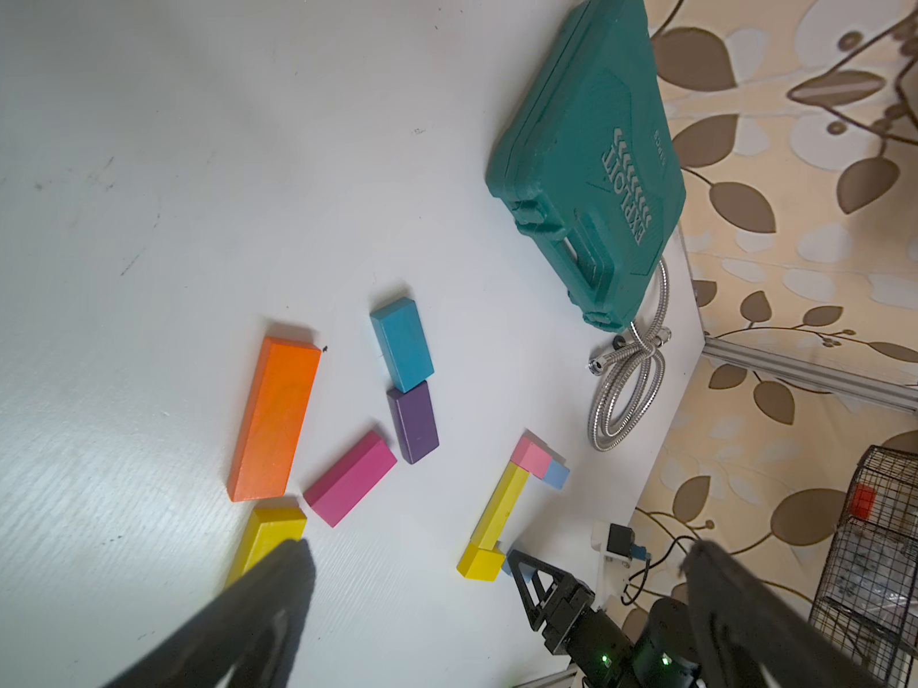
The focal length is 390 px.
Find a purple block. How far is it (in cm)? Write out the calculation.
Position in the image: (411, 405)
Edges: (407, 391), (423, 457)
Size in pixels = sqrt((423 - 407)^2 + (457 - 391)^2) = 68 px
Physical size ≈ 5.6 cm
Depth = focal length * physical size / size in pixels = 390 * 5.6 / 68 = 32.1 cm
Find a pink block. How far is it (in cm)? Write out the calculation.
Position in the image: (346, 483)
Edges: (337, 462), (365, 493)
Size in pixels = sqrt((365 - 337)^2 + (493 - 462)^2) = 42 px
Physical size ≈ 3.0 cm
Depth = focal length * physical size / size in pixels = 390 * 3.0 / 42 = 27.9 cm
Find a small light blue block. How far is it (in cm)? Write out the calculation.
Position in the image: (395, 321)
Edges: (390, 304), (418, 384)
Size in pixels = sqrt((418 - 390)^2 + (384 - 304)^2) = 85 px
Physical size ≈ 6.2 cm
Depth = focal length * physical size / size in pixels = 390 * 6.2 / 85 = 28.4 cm
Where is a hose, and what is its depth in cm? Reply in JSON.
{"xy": [613, 366], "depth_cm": 53.2}
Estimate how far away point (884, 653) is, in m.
0.537
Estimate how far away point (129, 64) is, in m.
0.159
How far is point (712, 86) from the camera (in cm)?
44.3
